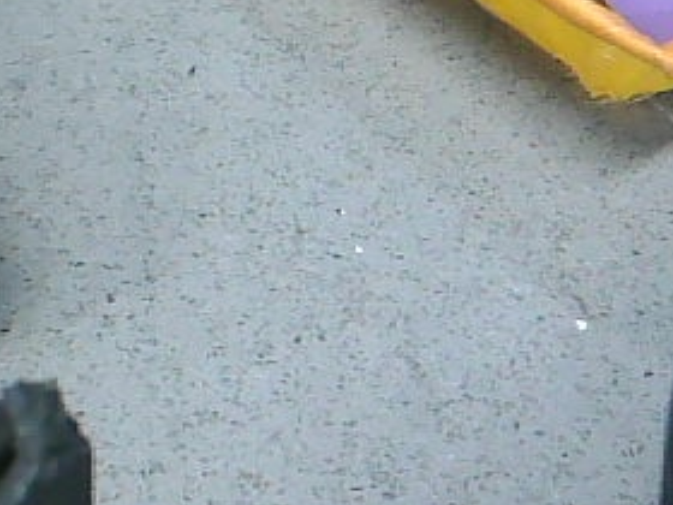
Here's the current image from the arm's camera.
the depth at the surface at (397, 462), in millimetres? 352 millimetres
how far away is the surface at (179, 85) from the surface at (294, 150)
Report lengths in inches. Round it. 2 inches
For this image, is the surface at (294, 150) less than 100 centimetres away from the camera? Yep
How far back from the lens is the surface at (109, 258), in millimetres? 396 millimetres
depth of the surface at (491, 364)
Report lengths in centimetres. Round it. 38 centimetres
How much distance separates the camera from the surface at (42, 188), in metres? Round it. 0.41 metres
